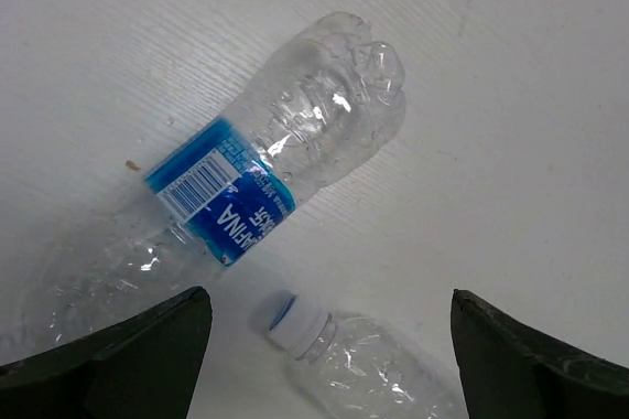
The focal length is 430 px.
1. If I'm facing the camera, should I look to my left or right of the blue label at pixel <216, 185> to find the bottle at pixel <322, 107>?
Left.
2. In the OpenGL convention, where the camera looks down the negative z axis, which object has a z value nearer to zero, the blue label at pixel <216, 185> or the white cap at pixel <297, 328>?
The blue label.
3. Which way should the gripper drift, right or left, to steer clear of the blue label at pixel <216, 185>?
Right.
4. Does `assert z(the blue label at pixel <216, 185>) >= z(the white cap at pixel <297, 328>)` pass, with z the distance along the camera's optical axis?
No.
